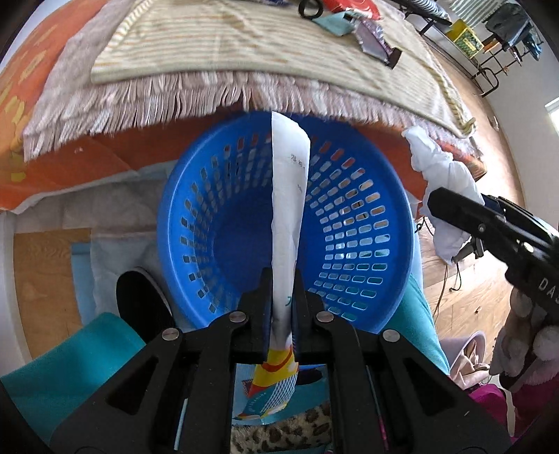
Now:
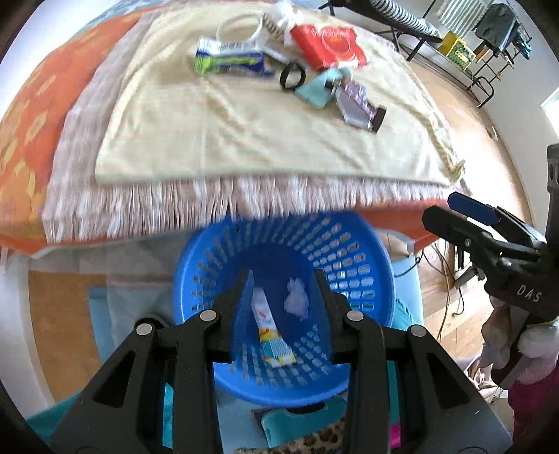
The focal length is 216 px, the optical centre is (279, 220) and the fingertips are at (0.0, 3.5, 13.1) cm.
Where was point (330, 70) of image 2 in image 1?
[346, 11]
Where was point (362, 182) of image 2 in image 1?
[382, 104]
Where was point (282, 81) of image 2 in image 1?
[300, 11]
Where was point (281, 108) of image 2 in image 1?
[299, 29]
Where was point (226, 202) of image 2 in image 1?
[239, 91]
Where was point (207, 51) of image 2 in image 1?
out of view
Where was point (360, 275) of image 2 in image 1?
[375, 231]
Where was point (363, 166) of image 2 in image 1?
[383, 89]
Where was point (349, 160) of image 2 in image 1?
[369, 81]
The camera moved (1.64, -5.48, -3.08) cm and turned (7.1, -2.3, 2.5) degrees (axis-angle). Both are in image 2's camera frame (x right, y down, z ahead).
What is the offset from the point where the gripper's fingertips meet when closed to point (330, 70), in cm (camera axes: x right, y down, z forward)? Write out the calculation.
In image 1: (346, 11)
Lens distortion: too large to triangulate
Depth by eye ≈ 23.1 cm
Right of the camera ≈ 6.7 cm
Down from the camera ≈ -19.9 cm
From the fingertips = (right, down, depth) − fingertips = (6.7, -19.9, 23.1) − (0.0, 3.5, 13.1) = (6.7, -23.4, 10.0) cm
Would the fingertips close on that exact spot? no
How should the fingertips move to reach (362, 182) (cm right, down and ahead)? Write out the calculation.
In image 1: (382, 104)
Lens distortion: too large to triangulate
Depth by eye ≈ 20.4 cm
Right of the camera ≈ 8.3 cm
Down from the camera ≈ -3.8 cm
From the fingertips = (right, down, depth) − fingertips = (8.3, -3.8, 20.4) − (0.0, 3.5, 13.1) = (8.3, -7.3, 7.3) cm
Would the fingertips close on that exact spot? no
